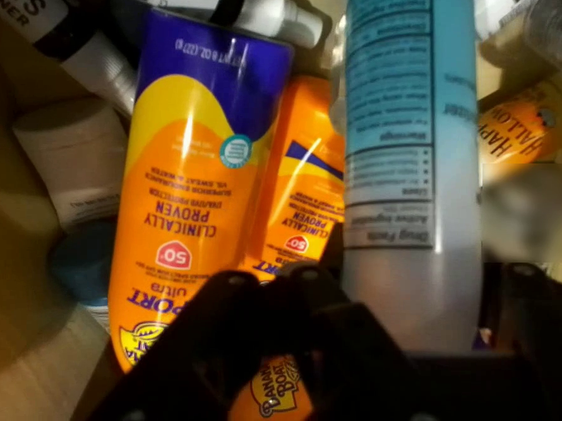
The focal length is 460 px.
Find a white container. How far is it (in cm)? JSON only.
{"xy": [72, 136], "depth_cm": 20.6}
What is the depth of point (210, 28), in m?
0.159
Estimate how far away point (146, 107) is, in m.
0.171
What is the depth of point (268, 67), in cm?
17.0
